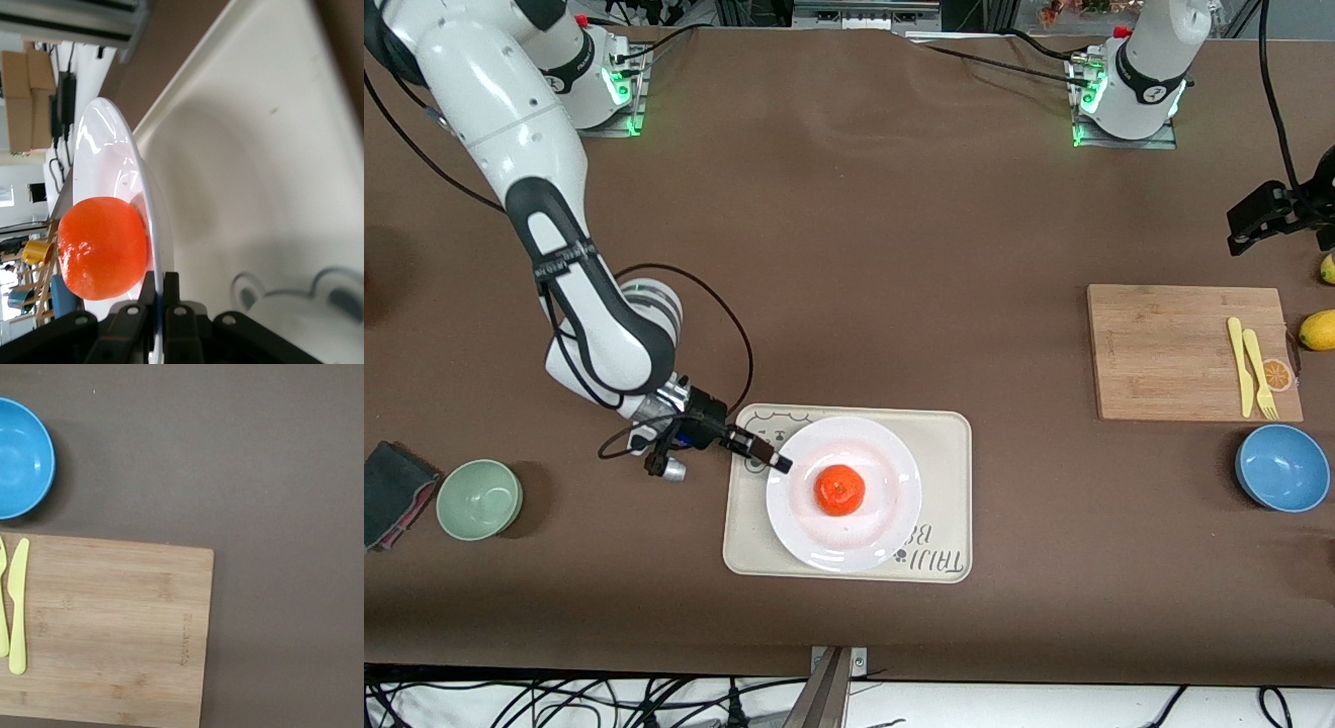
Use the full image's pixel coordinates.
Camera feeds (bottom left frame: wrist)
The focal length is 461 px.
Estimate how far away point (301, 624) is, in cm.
59.5
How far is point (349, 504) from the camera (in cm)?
57.4
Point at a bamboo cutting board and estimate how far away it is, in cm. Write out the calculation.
Location: (86, 630)
Opposite edges: (68, 719), (83, 538)
Size in pixels = sqrt((83 - 68)^2 + (719 - 538)^2) = 182 px
True size: about 23.5 cm
Distance from the camera = focal length * true size / size in pixels = 461 * 23.5 / 182 = 59.5 cm
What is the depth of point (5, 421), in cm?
53.5
